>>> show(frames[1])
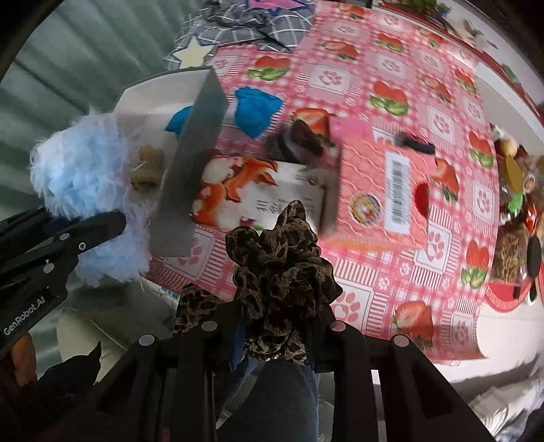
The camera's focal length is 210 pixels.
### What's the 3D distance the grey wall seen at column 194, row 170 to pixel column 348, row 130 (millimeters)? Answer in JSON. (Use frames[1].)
{"answer_mm": 233}

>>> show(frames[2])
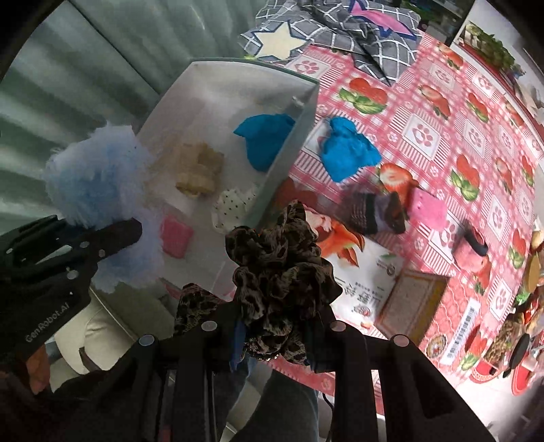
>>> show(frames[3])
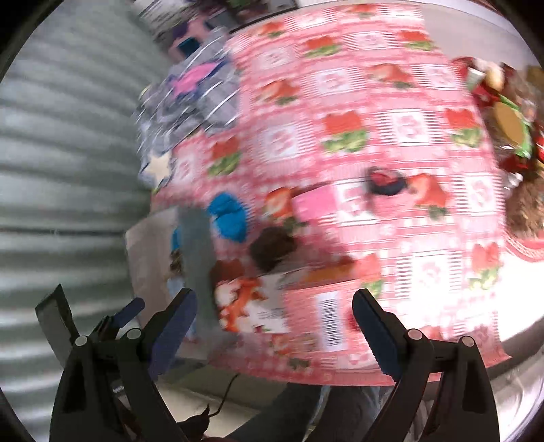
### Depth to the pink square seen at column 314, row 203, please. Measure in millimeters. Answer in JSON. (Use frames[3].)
{"answer_mm": 322}

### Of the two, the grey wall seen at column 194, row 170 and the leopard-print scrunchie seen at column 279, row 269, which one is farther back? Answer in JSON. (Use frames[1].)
{"answer": "grey wall"}

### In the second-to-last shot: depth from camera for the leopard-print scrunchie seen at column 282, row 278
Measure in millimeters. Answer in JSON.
{"answer_mm": 90}

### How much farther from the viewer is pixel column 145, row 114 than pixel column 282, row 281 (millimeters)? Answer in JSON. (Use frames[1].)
{"answer_mm": 234}

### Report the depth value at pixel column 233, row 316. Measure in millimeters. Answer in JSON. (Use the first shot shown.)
{"answer_mm": 84}

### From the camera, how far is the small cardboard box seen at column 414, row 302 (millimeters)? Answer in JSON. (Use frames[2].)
{"answer_mm": 153}

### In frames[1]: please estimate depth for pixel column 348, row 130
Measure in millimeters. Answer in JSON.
{"answer_mm": 277}

